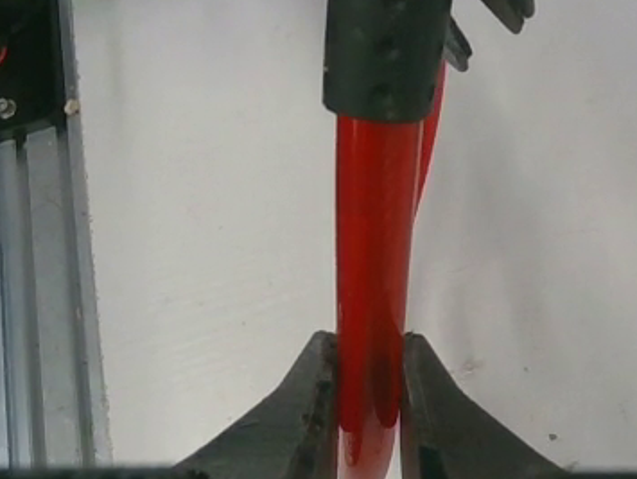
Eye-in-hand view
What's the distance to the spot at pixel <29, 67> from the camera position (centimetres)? 48.5 centimetres.
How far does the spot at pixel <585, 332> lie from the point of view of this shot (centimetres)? Roughly 34.2 centimetres from the viewpoint.
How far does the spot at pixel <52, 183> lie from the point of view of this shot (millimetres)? Looks like 461 millimetres.
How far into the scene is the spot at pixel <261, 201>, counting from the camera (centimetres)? Depth: 41.4 centimetres.
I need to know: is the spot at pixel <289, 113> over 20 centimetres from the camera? yes
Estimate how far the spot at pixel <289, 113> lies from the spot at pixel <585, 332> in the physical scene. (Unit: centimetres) Somewhere around 21.4 centimetres.
